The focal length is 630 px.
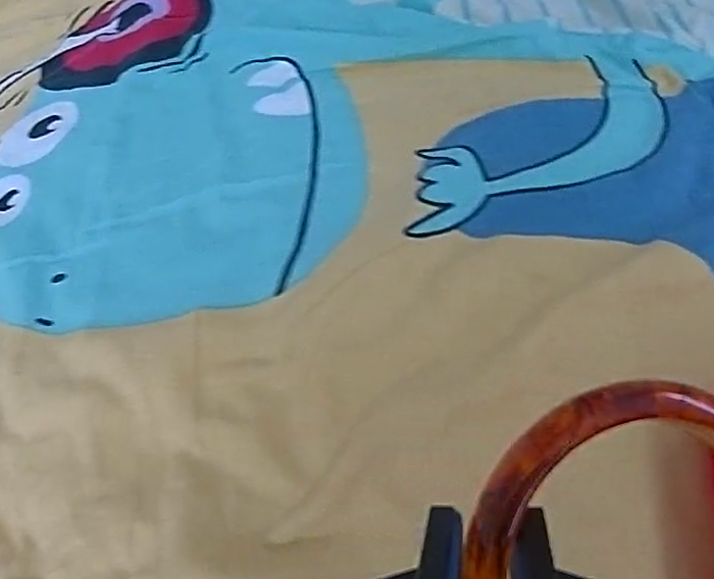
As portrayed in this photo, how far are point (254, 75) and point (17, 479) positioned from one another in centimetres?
34.4

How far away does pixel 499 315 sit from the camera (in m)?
0.32

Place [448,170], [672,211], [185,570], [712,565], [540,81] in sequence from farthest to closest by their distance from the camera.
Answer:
[540,81] → [448,170] → [672,211] → [185,570] → [712,565]

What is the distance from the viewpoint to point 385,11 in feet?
1.69

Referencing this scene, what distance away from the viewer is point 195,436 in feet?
1.02

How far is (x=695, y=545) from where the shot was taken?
23.1cm

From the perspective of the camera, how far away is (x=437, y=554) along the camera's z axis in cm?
9.7

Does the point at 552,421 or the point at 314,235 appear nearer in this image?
the point at 552,421

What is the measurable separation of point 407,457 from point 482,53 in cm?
31.3

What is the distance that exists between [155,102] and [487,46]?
10.66 inches

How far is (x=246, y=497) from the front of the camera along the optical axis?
0.29 meters

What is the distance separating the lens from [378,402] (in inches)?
11.96

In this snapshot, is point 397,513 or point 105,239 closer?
point 397,513

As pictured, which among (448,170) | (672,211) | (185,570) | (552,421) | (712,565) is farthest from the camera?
(448,170)

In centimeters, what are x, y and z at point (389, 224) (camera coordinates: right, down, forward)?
(1.8, -3.8, 36.5)

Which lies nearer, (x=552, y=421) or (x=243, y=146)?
(x=552, y=421)

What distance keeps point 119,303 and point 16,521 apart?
14.4 cm

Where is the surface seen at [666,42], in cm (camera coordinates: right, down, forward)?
(23.5, -20.6, 43.0)

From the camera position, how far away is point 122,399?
1.084 feet

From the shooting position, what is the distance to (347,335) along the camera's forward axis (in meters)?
0.33

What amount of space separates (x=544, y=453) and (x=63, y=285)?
36.8cm

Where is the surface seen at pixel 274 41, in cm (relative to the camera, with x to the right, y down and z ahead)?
(-7.8, -21.4, 51.3)

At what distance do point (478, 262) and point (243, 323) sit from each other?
0.439 ft
